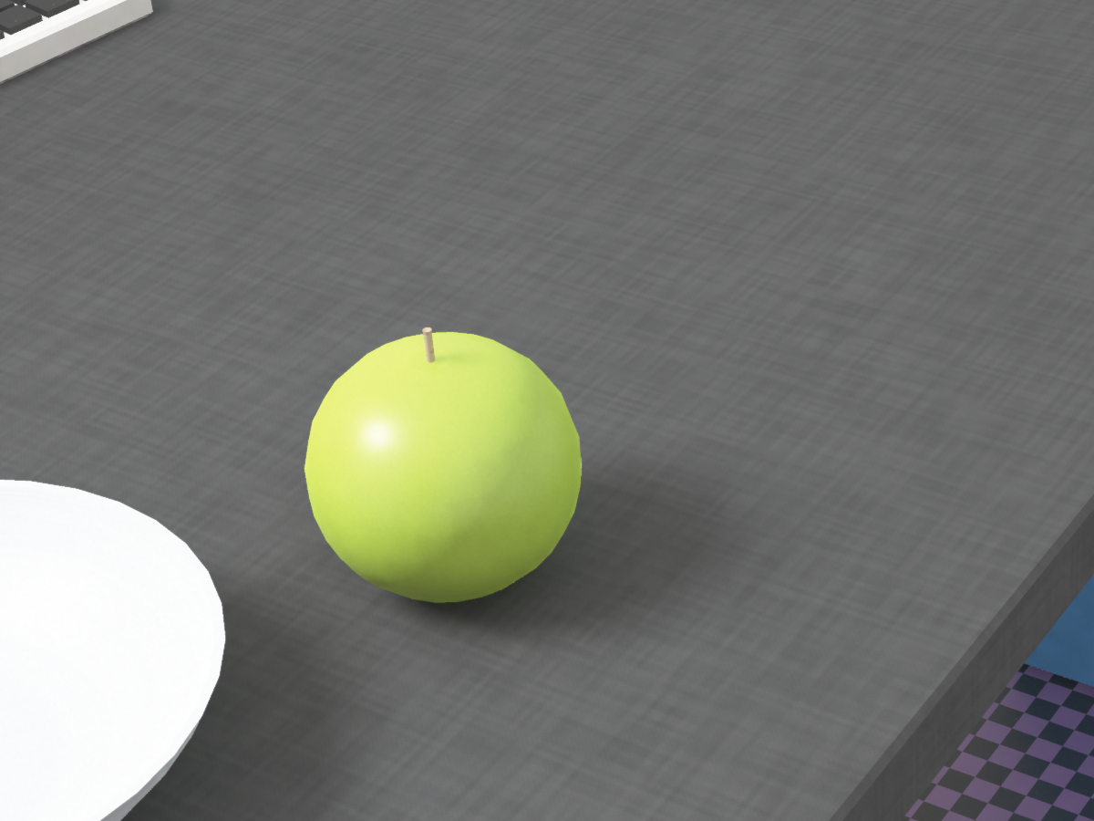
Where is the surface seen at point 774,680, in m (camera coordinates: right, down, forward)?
(0.063, 0.074, 0.734)

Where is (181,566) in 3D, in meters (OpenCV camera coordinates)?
(-0.101, 0.043, 0.740)

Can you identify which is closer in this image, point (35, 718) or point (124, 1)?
point (35, 718)

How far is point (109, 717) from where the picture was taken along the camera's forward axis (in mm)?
733

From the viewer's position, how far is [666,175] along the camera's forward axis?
38.29 inches

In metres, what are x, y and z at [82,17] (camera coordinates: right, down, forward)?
(-0.190, -0.161, 1.094)

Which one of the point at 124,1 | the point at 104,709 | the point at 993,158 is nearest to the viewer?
the point at 104,709

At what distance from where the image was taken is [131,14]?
111.1cm

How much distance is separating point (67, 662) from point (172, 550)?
0.151 feet

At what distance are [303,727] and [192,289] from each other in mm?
244

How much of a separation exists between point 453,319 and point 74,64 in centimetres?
26.9

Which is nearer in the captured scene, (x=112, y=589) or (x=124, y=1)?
(x=112, y=589)

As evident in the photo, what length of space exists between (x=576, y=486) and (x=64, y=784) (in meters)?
0.17

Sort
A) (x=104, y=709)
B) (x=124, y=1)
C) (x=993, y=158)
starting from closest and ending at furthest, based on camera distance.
1. (x=104, y=709)
2. (x=993, y=158)
3. (x=124, y=1)

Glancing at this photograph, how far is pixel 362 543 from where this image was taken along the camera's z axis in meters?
0.74

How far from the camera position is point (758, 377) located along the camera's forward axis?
859 millimetres

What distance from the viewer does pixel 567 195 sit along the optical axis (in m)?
0.97

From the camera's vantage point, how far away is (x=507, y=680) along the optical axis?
74.3 centimetres

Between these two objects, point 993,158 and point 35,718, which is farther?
point 993,158

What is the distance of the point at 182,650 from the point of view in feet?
2.39

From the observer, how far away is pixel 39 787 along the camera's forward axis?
71.5 cm

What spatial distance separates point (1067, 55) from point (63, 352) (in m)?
0.40

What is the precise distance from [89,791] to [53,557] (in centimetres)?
8.7
